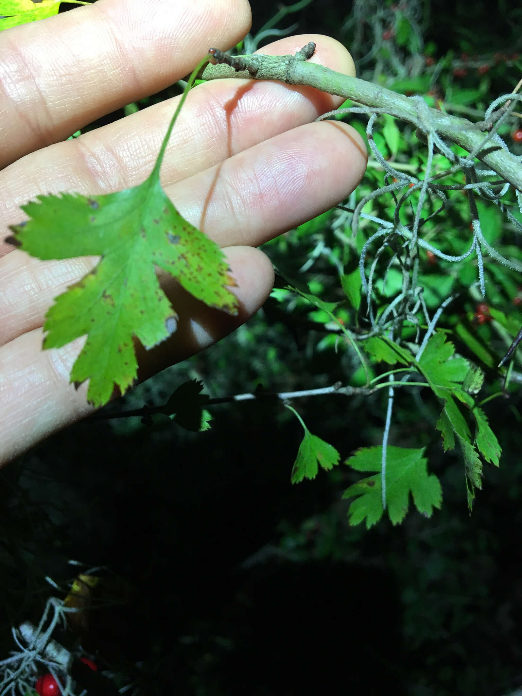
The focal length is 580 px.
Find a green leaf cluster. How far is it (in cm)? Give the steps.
Position in the image: (396, 485)
Endpoints: (343, 493), (438, 479)
Apparent span = √((438 − 343)² + (493 − 479)²) = 96 px
Actual span ≈ 2.5 cm
Depth = focal length × actual span / apparent span = 580 × 2.5 / 96 = 15.1 cm
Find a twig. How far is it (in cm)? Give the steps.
Position in the image: (257, 398)
Endpoints: (84, 420), (427, 384)
Apparent span = √((427 − 84)² + (420 − 384)²) = 345 px
Actual span ≈ 8.7 cm
Depth = focal length × actual span / apparent span = 580 × 8.7 / 345 = 14.6 cm
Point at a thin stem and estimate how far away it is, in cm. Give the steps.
Position in the image: (172, 120)
Endpoints: (150, 181), (206, 55)
Apparent span = √((206 − 150)² + (181 − 55)²) = 138 px
Actual span ≈ 2.8 cm
Depth = focal length × actual span / apparent span = 580 × 2.8 / 138 = 11.8 cm
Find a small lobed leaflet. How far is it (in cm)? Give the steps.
Position in the image: (122, 273)
Endpoints: (94, 403), (205, 58)
Apparent span = √((205 − 94)² + (403 − 58)²) = 362 px
Actual span ≈ 7.0 cm
Depth = focal length × actual span / apparent span = 580 × 7.0 / 362 = 11.2 cm
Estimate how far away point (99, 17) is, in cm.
15.5
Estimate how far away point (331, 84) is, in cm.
13.6
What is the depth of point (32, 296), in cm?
14.5
